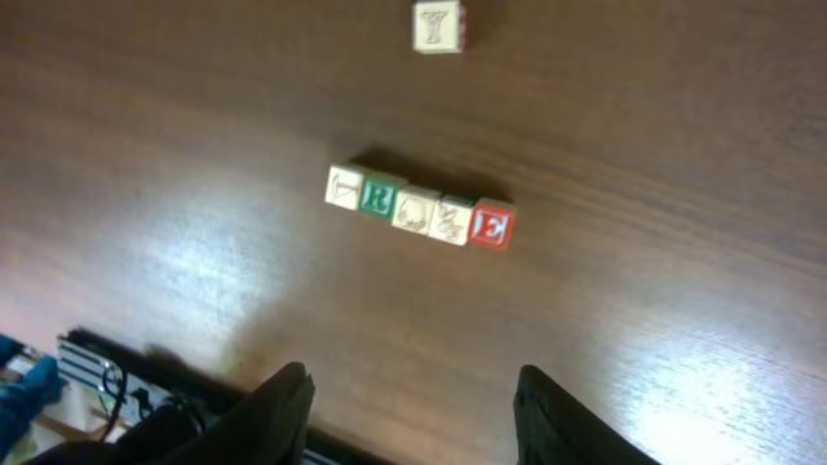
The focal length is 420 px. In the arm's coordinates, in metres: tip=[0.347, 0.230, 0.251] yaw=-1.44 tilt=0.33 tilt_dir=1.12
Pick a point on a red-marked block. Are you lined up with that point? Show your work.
Red-marked block: pixel (495, 213)
Going straight down, the gripper lands at: (499, 199)
Gap right in the image: about -0.001 m
Gap up in the image: about -0.007 m
Image right, in the arm's axes = (cos(yaw), sin(yaw)) = (cos(-1.44), sin(-1.44)) = (0.130, -0.991)
Image up, in the arm's axes = (-sin(yaw), cos(yaw)) = (0.991, 0.130)
Move = gap right * image right + gap up * image up = -0.001 * (0.130, -0.991) + (-0.007) * (0.991, 0.130) = (-0.007, 0.000) m
Goal = tip + move = (0.347, 0.230) + (-0.007, 0.000) = (0.340, 0.230) m
Length of the move = sqrt((-0.007)^2 + 0.000^2) = 0.007 m
Lined up (within 0.02 m)? 0.007 < 0.02, so yes
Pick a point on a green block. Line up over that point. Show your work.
Green block: pixel (380, 187)
Going straight down, the gripper lands at: (499, 199)
Gap right in the image: about -0.091 m
Gap up in the image: about 0.008 m
Image right, in the arm's axes = (cos(yaw), sin(yaw)) = (cos(-1.44), sin(-1.44)) = (0.130, -0.991)
Image up, in the arm's axes = (-sin(yaw), cos(yaw)) = (0.991, 0.130)
Move = gap right * image right + gap up * image up = -0.091 * (0.130, -0.991) + 0.008 * (0.991, 0.130) = (-0.004, 0.091) m
Goal = tip + move = (0.347, 0.230) + (-0.004, 0.091) = (0.343, 0.321) m
Length of the move = sqrt((-0.004)^2 + 0.091^2) = 0.091 m
Lined up to begin with (within 0.02 m)? 0.091 >= 0.02, so no
